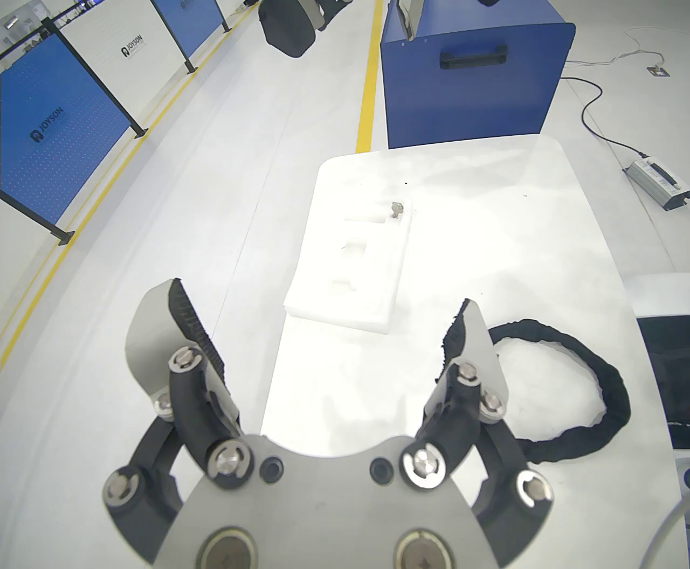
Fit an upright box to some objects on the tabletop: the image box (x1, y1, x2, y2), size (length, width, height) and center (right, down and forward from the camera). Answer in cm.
white foam tray: [284, 198, 413, 334], [29.7, 21.6, 4.0], [1.1, -5.2, 53.4] cm

